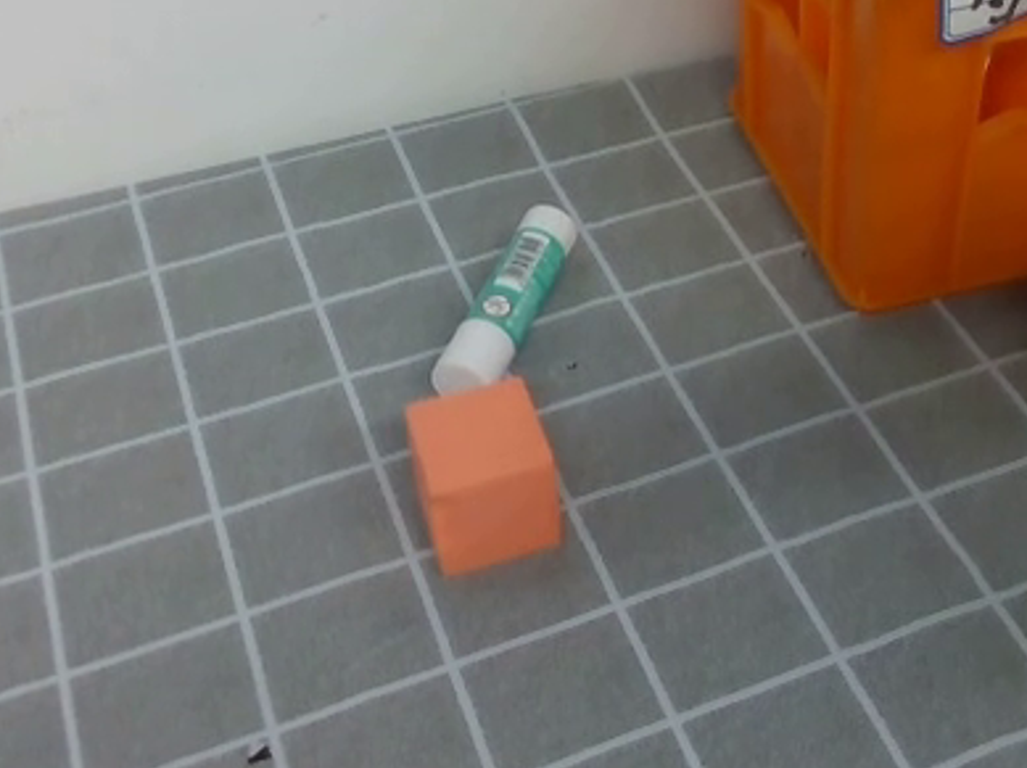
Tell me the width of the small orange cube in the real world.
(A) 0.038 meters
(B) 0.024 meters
(A)
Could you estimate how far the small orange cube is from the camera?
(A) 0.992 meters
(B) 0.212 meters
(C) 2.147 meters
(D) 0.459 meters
(D)
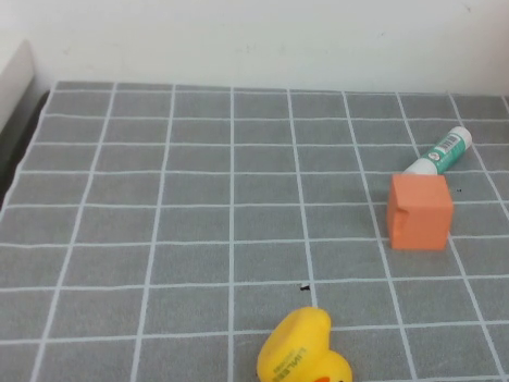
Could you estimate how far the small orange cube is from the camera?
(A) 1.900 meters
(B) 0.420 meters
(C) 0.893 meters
(B)
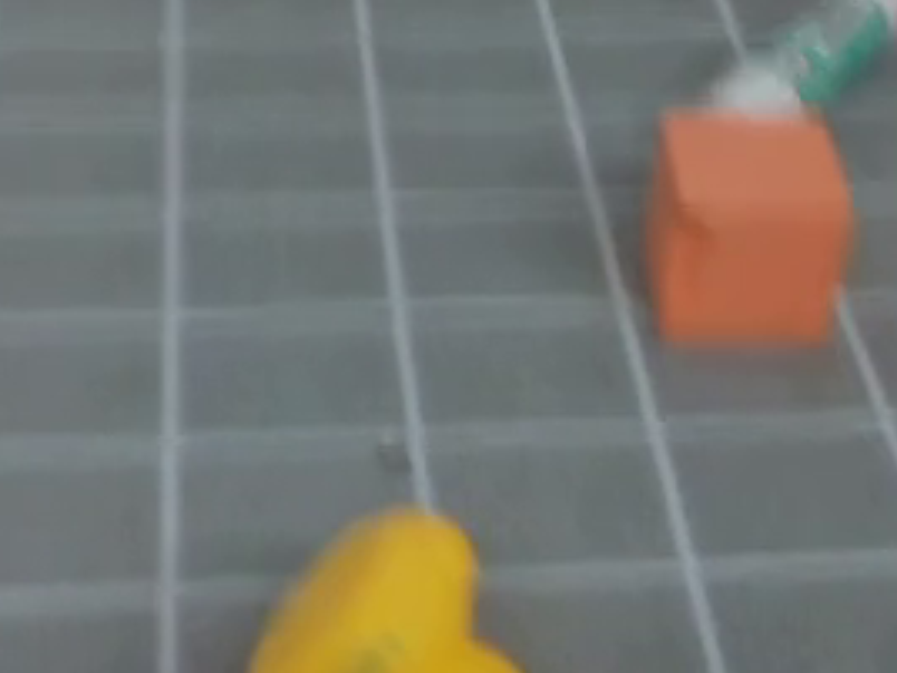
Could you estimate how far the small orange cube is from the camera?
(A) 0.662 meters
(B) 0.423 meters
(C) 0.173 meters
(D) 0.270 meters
(B)
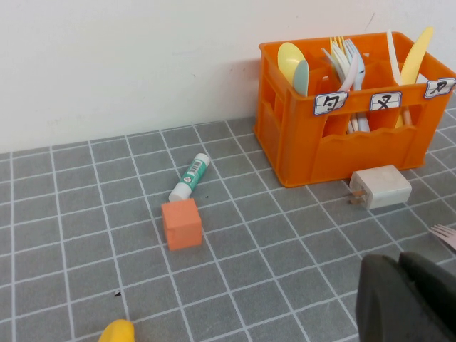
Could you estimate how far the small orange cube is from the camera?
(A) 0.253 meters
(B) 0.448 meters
(B)
